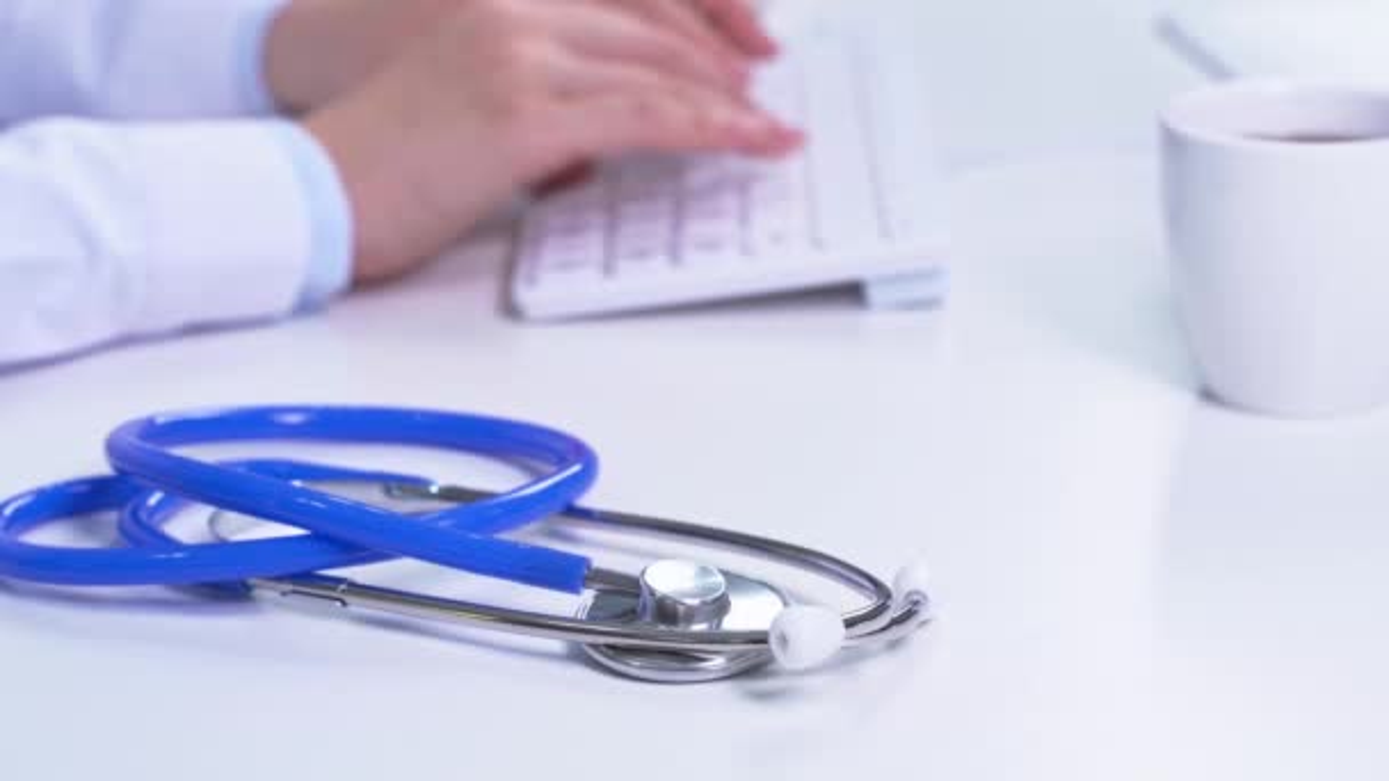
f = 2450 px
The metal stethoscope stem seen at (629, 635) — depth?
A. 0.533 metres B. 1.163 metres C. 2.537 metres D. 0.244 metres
A. 0.533 metres
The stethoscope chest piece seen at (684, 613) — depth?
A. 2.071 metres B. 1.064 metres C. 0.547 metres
C. 0.547 metres
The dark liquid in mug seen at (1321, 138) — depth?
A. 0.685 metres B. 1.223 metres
A. 0.685 metres
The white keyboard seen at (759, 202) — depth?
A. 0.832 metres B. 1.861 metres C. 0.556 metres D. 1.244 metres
A. 0.832 metres
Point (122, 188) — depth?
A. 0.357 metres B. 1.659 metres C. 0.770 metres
C. 0.770 metres
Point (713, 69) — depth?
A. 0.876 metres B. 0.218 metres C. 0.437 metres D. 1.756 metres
A. 0.876 metres
